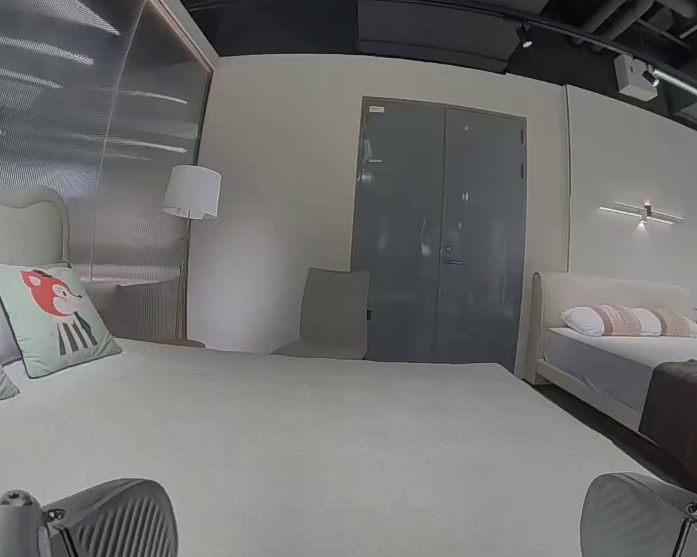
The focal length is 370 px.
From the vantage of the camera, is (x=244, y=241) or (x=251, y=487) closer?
(x=251, y=487)

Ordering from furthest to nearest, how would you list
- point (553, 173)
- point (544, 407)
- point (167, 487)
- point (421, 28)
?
1. point (553, 173)
2. point (421, 28)
3. point (544, 407)
4. point (167, 487)

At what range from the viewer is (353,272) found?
6.923 ft

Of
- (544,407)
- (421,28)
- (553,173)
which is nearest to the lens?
(544,407)

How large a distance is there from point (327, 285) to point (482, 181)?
5.559 ft

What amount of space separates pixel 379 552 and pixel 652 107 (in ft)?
15.04

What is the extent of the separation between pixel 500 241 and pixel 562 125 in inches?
51.70

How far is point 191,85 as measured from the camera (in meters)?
2.68

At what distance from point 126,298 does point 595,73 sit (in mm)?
4507

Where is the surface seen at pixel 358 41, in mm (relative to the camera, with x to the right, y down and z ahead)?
(40, -2035, 2775)

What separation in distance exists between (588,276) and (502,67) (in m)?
2.00

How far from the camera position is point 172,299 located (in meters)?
2.69

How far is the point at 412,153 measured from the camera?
2.92 meters

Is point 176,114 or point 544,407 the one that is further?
point 176,114

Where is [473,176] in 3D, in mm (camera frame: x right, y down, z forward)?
(1021, -866, 2893)

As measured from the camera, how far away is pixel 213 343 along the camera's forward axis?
2926 millimetres

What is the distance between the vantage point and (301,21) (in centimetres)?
294.0

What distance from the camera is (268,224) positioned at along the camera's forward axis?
9.658 feet

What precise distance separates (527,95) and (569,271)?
5.401 ft

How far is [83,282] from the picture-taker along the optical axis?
5.507ft

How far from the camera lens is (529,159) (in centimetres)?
286.3

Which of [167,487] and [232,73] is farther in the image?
[232,73]

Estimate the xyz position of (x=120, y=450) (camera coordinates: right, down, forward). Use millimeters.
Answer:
(-413, 294, 534)
